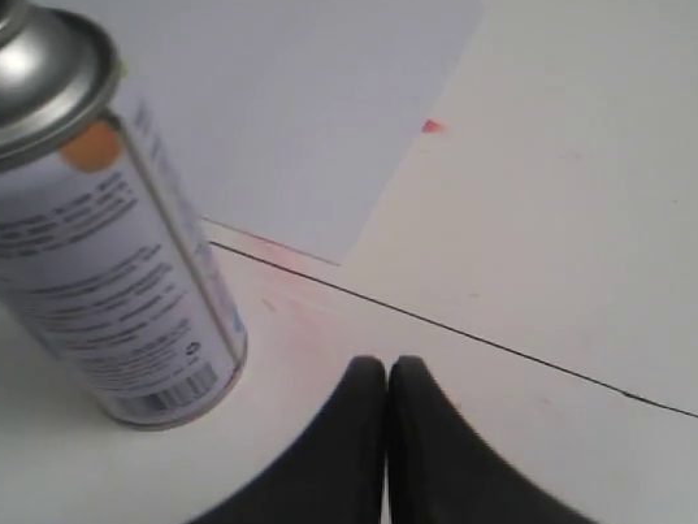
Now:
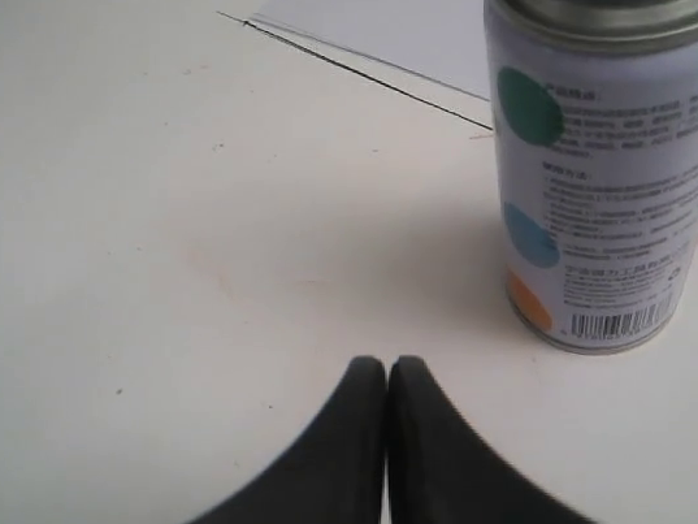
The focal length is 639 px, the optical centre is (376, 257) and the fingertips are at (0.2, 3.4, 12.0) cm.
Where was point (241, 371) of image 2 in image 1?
out of view
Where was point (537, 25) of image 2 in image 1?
out of view
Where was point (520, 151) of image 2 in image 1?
out of view
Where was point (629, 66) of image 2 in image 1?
out of view
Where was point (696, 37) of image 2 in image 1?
[18, 161]
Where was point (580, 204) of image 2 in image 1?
[31, 305]
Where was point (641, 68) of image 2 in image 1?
out of view
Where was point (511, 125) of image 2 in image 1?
out of view
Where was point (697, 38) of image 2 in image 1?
[21, 162]
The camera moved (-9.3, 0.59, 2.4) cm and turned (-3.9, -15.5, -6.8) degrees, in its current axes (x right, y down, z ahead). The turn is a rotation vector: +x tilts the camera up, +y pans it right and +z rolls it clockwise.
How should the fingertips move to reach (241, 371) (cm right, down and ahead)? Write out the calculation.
Match in image 1: out of view, so can't triangulate
Depth ≈ 24.4 cm
Right of the camera = (x − centre x) × depth ÷ focal length = (241 − 376) × 24.4 ÷ 639 = -5.2 cm
Down from the camera = (y − centre y) × depth ÷ focal length = (371 − 257) × 24.4 ÷ 639 = 4.4 cm
From the fingertips = (right, down, depth) − fingertips = (-5.2, 4.4, 24.4) − (0.2, 3.4, 12.0) = (-5.4, 1.0, 12.4) cm
Between the fingers? no
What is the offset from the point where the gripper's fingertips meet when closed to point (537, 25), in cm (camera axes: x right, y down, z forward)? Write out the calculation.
Match in image 1: out of view, so can't triangulate
Depth ≈ 13.0 cm
Right of the camera = (x − centre x) × depth ÷ focal length = (537 − 376) × 13.0 ÷ 639 = 3.3 cm
Down from the camera = (y − centre y) × depth ÷ focal length = (25 − 257) × 13.0 ÷ 639 = -4.7 cm
From the fingertips = (right, down, depth) − fingertips = (3.3, -4.7, 13.0) − (0.2, 3.4, 12.0) = (3.1, -8.1, 1.0) cm
Between the fingers? no
